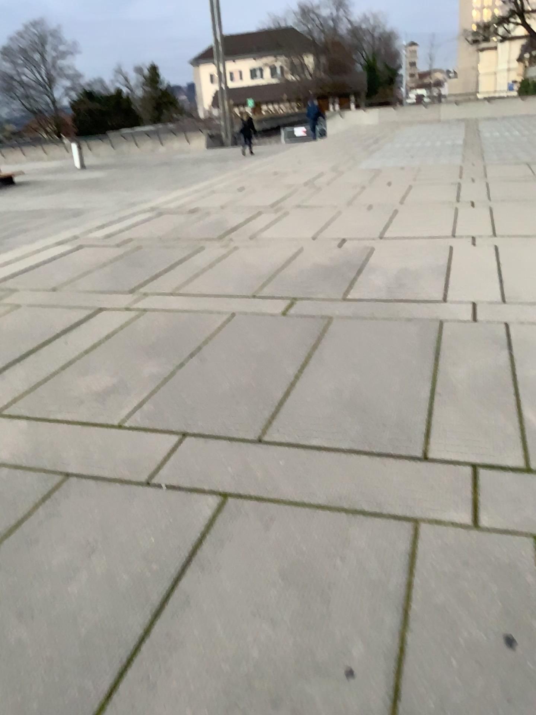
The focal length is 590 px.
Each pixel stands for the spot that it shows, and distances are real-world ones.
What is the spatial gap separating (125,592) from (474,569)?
115 centimetres

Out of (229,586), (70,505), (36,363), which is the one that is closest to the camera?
(229,586)

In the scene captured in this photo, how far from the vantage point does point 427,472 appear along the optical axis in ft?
8.03

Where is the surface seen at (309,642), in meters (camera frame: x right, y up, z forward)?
(0.12, -0.85, 1.72)

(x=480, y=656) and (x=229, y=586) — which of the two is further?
(x=229, y=586)

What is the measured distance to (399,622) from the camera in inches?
69.1

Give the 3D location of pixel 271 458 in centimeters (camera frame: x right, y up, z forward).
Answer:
(2, -48, 264)

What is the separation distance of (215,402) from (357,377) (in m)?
0.82

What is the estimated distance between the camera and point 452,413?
2867mm

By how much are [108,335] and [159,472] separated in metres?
1.91

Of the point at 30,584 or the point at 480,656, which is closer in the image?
the point at 480,656

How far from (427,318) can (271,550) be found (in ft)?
8.19

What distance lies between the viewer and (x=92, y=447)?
2.85m

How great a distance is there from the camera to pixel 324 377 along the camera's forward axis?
338cm

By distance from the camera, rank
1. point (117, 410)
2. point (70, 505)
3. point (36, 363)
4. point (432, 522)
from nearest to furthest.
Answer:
point (432, 522)
point (70, 505)
point (117, 410)
point (36, 363)

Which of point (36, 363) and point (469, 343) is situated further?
point (36, 363)

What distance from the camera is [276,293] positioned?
4.88 m

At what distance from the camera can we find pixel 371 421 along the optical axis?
2863 millimetres

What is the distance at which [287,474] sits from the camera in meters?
2.52

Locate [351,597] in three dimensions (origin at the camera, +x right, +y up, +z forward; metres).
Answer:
(0.27, -0.78, 1.86)

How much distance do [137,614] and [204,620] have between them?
0.22m

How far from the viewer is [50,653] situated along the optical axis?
175 centimetres

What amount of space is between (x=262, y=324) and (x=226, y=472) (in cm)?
185
